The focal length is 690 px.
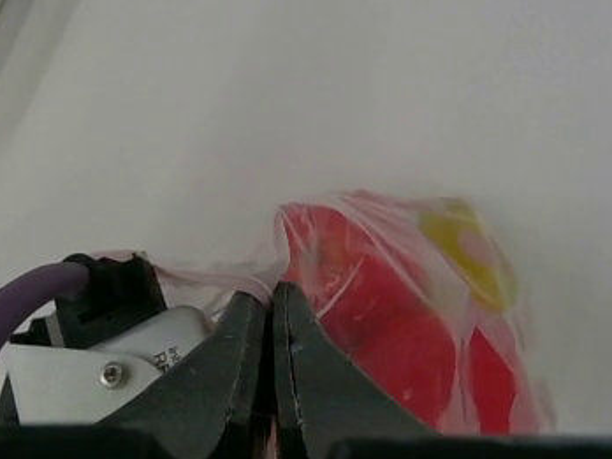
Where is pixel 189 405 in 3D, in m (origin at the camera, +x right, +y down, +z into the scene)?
(-0.014, 0.021, 0.083)

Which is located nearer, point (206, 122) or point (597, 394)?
point (597, 394)

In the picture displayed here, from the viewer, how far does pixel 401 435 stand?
0.074 metres

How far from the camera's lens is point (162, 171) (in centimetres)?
49.2

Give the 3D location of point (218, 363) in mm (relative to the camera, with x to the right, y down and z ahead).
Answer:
(-12, 19, 99)

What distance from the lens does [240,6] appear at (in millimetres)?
523

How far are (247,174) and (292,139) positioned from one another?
0.041m

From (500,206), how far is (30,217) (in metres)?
0.331

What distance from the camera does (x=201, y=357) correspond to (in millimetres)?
101

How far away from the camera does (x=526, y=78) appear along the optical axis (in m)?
0.472

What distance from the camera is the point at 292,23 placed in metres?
0.512

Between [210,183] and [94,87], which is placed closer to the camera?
[210,183]

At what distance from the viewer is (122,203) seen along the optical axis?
0.490 m

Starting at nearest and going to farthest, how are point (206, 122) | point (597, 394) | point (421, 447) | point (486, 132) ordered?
1. point (421, 447)
2. point (597, 394)
3. point (486, 132)
4. point (206, 122)

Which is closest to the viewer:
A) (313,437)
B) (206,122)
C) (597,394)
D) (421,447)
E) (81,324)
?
(421,447)

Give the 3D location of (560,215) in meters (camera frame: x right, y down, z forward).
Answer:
(0.162, -0.009, 0.442)

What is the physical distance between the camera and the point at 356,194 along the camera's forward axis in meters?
0.461

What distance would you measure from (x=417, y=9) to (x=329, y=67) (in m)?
0.078

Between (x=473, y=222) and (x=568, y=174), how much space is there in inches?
2.93

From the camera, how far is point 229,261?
18.27 inches

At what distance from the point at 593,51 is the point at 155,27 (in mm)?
322

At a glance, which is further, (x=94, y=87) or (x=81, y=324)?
(x=94, y=87)
